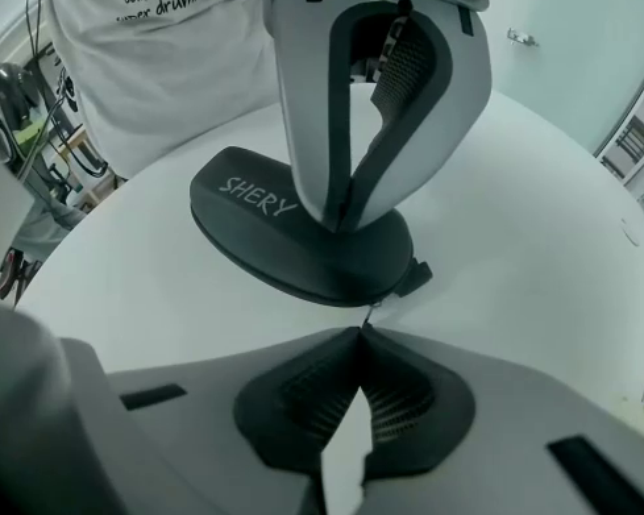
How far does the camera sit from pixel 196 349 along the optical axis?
124 mm

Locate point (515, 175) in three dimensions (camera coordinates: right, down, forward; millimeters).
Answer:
(223, -90, 152)

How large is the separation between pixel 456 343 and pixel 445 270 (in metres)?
0.05

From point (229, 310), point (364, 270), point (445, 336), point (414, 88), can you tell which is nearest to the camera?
point (414, 88)

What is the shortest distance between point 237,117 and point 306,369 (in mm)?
367

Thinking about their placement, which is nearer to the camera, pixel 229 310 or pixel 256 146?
pixel 229 310

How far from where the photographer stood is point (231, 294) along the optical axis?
0.14 metres

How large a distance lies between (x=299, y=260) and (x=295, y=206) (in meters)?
0.02

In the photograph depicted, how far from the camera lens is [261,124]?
25.3 centimetres

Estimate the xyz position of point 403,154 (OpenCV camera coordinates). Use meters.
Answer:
(0.024, -0.031, 0.052)

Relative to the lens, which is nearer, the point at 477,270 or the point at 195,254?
the point at 477,270

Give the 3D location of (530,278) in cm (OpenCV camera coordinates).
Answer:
(16.0, 2.3, 10.6)

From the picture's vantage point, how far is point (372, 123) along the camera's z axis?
21.6 cm

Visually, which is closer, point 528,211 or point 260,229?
point 260,229

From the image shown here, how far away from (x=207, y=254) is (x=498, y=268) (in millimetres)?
231

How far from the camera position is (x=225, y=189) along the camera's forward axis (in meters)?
0.11

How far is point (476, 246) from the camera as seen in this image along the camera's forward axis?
12.7 centimetres

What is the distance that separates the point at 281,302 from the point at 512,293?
0.548ft

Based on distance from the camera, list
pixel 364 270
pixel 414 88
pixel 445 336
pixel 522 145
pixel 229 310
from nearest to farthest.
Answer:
pixel 414 88 → pixel 364 270 → pixel 445 336 → pixel 229 310 → pixel 522 145

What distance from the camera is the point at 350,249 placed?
0.274ft

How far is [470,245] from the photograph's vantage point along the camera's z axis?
12.9cm

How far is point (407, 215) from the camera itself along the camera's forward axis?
14.9 centimetres

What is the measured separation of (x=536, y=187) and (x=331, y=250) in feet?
0.85
